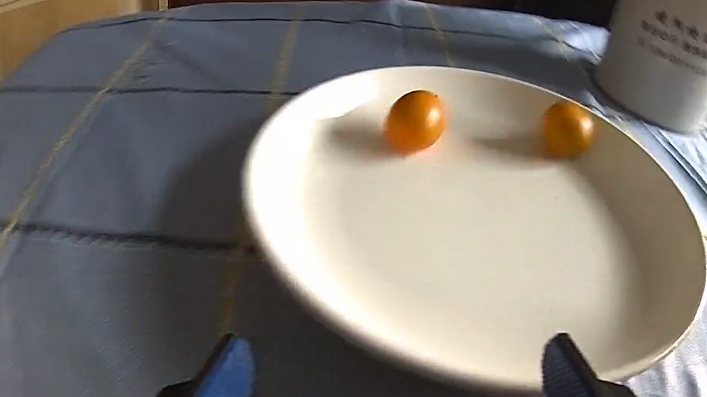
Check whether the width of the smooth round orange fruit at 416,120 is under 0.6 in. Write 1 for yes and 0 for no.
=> 0
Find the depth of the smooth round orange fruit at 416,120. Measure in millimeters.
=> Approximately 273 mm.
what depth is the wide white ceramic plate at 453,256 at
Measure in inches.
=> The depth is 9.1 in.
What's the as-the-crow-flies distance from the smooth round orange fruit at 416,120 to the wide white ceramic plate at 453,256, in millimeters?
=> roughly 92 mm
